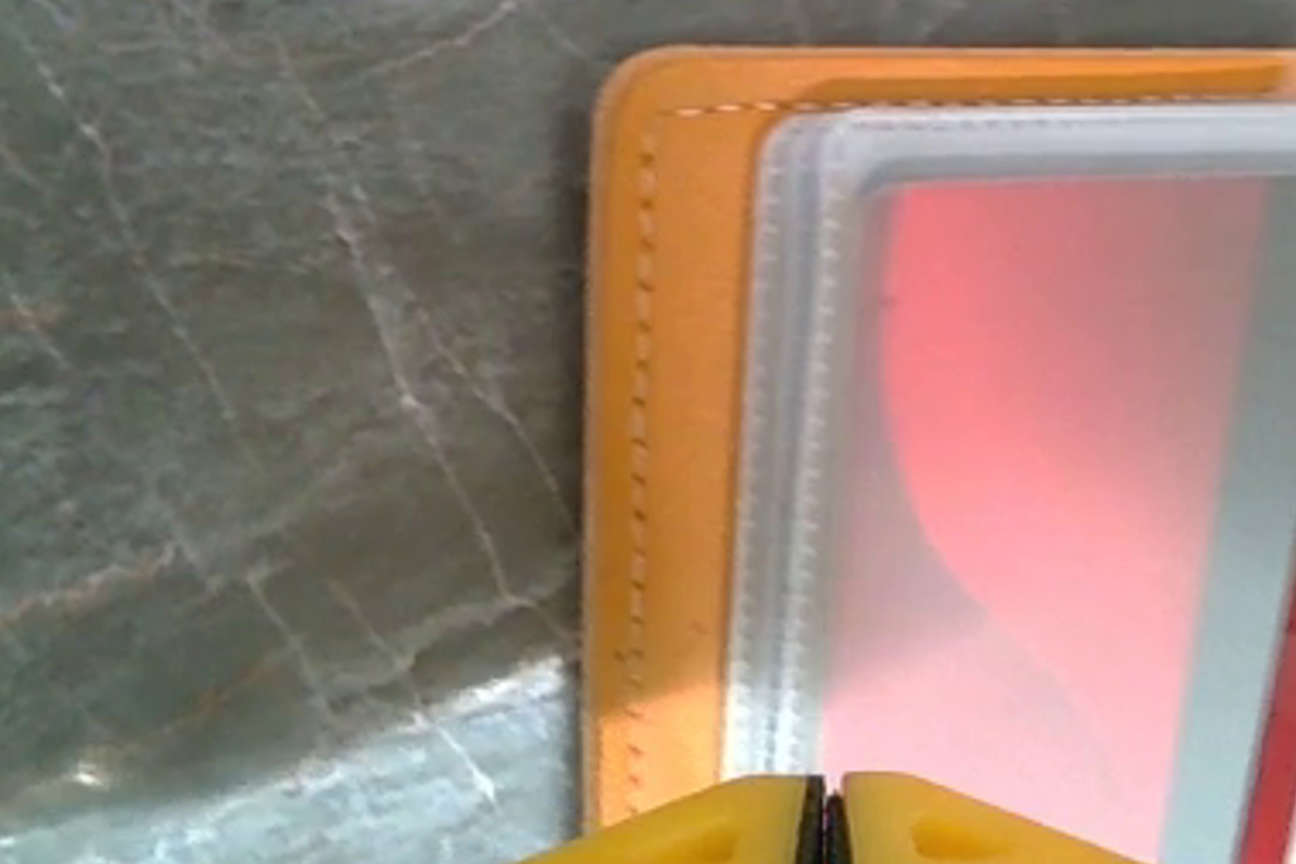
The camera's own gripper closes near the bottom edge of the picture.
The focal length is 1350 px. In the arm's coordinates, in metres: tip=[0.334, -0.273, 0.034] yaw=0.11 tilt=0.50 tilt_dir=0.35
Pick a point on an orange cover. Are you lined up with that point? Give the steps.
Orange cover: at (690, 111)
Spot straight below the gripper: (731, 717)
Offset right in the picture ~ 0.000 m
Offset up in the picture ~ 0.047 m
Picture right, in the arm's axes = (cos(yaw), sin(yaw)) = (cos(0.11), sin(0.11)) = (0.994, 0.110)
Picture up, in the arm's axes = (-sin(yaw), cos(yaw)) = (-0.110, 0.994)
Move = offset right * picture right + offset up * picture up = 0.000 * (0.994, 0.110) + 0.047 * (-0.110, 0.994) = (-0.005, 0.047) m
New position = tip + move = (0.334, -0.273) + (-0.005, 0.047) = (0.329, -0.226) m
Distance to move = sqrt((-0.005)**2 + 0.047**2) = 0.047 m
Lined up (within 0.02 m)? 0.047 >= 0.02, so no
